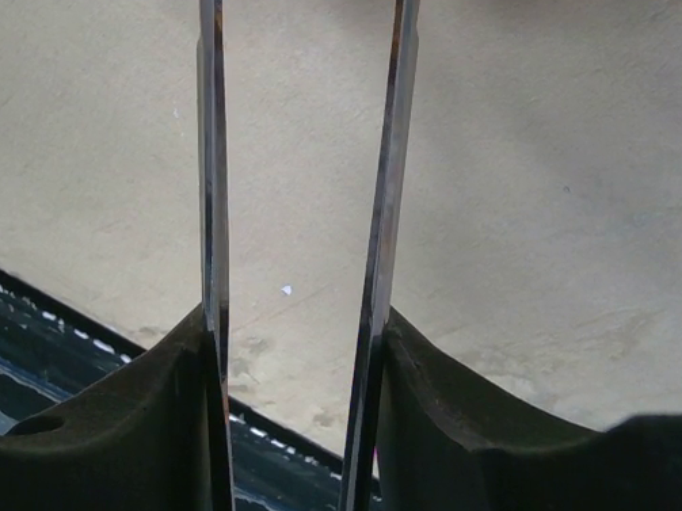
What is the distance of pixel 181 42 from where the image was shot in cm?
22.5

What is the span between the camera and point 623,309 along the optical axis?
0.955 ft

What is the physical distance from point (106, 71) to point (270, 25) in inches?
2.86

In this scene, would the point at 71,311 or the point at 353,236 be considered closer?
the point at 353,236

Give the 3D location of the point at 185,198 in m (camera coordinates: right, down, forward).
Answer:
(-0.073, -0.027, 0.271)

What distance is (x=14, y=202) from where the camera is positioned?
0.922 feet

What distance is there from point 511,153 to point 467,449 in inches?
7.93

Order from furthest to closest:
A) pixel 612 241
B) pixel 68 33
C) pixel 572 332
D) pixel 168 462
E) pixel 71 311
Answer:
pixel 71 311 > pixel 572 332 > pixel 612 241 > pixel 68 33 > pixel 168 462

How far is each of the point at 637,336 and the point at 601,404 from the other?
0.176 ft

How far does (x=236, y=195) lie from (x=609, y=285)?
0.178 meters

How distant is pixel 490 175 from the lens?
9.90 inches

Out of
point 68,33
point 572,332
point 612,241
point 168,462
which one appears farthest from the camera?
point 572,332

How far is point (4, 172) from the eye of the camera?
27.0 cm

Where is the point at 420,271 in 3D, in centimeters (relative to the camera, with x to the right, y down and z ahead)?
(3.8, 0.8, 28.7)

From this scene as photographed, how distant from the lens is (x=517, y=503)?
5.3 centimetres

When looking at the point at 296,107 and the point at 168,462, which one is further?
the point at 296,107

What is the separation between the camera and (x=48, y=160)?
26.4 cm

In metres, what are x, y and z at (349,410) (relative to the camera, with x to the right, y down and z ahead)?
(0.004, 0.093, 0.356)

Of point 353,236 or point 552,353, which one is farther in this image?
point 552,353

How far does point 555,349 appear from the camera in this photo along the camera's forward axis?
312 mm

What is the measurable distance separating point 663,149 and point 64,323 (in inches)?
12.23

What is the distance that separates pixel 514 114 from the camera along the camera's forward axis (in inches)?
9.21

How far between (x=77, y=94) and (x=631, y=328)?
280 mm
